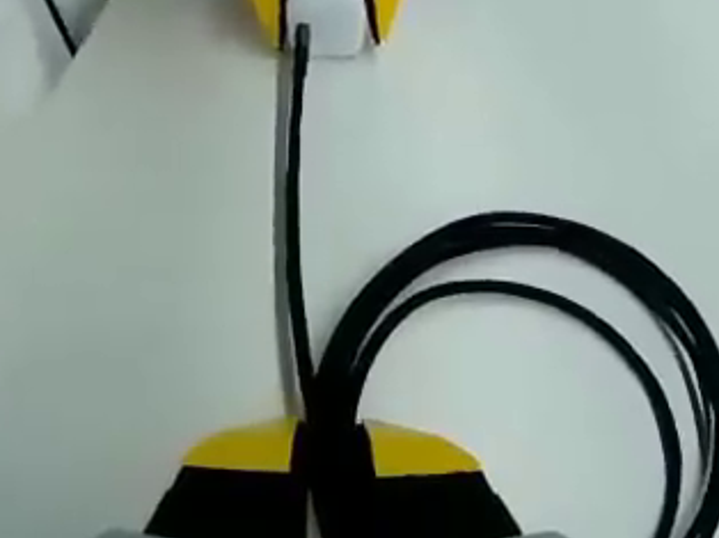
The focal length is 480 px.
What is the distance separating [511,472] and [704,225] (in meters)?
0.155

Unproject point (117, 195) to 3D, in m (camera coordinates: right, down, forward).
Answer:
(-0.092, -0.027, 0.168)

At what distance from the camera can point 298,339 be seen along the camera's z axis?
0.468 ft

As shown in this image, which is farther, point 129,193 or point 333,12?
point 333,12

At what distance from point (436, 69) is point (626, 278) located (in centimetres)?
13.3

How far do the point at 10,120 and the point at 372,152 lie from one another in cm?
17.5

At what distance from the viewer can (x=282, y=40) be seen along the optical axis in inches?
8.33

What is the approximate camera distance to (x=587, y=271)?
0.171m

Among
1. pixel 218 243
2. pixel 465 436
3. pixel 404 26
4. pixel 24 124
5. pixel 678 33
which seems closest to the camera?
pixel 465 436

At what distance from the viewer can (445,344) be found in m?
0.152

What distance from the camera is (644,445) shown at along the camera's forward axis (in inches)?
5.40

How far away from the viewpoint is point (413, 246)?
0.526 feet

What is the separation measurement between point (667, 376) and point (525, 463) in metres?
0.068

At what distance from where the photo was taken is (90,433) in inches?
4.87

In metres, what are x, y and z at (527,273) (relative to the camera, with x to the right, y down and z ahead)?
(0.061, 0.003, 0.168)

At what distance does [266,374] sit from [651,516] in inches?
5.37

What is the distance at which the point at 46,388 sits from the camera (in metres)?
0.128

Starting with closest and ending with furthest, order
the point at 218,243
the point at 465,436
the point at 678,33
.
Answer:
the point at 465,436
the point at 218,243
the point at 678,33

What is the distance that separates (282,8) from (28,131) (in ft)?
0.447

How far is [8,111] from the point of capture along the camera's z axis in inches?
7.11

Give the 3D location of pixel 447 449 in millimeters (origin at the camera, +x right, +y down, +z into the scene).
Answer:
(19, 40, 100)

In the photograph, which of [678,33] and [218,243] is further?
[678,33]

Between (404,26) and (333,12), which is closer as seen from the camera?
(333,12)
